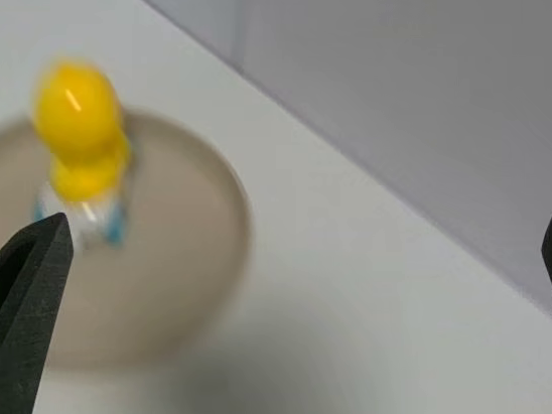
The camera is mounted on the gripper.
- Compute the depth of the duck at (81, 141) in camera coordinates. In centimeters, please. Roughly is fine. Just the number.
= 41
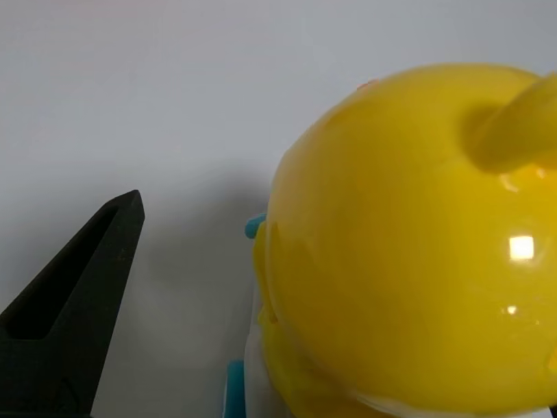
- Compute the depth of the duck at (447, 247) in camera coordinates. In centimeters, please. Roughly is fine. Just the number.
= 5
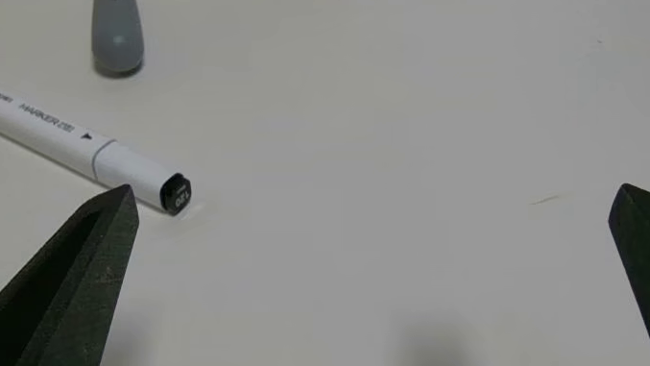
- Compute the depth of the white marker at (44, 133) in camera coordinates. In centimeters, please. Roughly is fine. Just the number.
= 25
